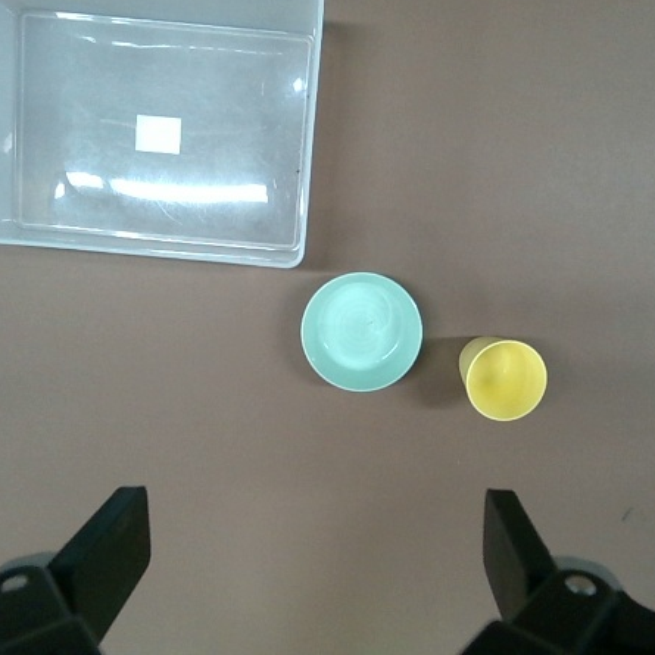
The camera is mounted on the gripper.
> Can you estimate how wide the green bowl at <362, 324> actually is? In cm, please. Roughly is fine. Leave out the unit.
12
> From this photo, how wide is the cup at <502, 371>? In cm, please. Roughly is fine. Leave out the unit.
8
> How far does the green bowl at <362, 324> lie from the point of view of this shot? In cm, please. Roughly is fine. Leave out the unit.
61
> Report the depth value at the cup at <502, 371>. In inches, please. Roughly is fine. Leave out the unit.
22
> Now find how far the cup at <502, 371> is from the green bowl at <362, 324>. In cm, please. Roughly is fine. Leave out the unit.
15
